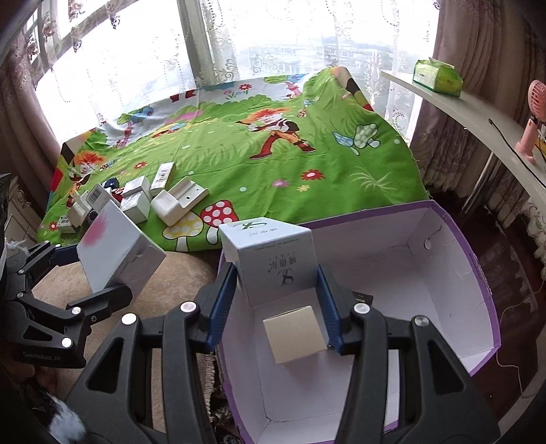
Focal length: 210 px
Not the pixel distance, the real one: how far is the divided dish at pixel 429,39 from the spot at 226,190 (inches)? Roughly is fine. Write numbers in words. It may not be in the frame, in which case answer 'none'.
none
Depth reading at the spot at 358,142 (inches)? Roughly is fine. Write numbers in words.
Fourteen inches
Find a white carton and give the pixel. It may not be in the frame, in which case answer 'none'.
273,256
